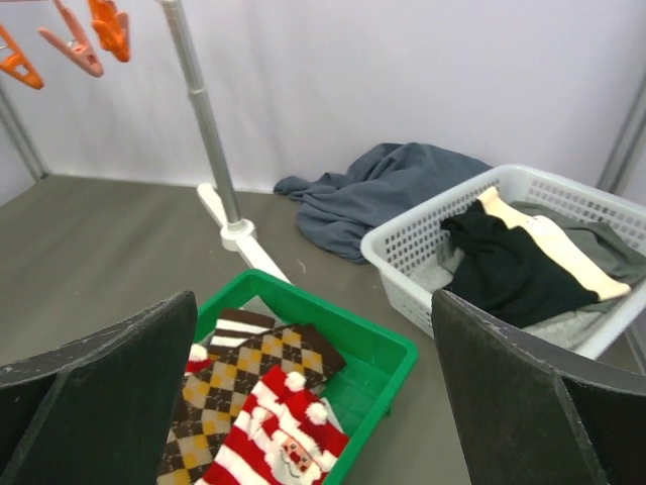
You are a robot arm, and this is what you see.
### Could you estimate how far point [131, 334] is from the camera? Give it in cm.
about 9.8 centimetres

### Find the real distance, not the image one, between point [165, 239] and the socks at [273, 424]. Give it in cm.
about 43.2 centimetres

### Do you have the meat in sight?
no

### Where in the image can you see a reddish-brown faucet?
not in this picture

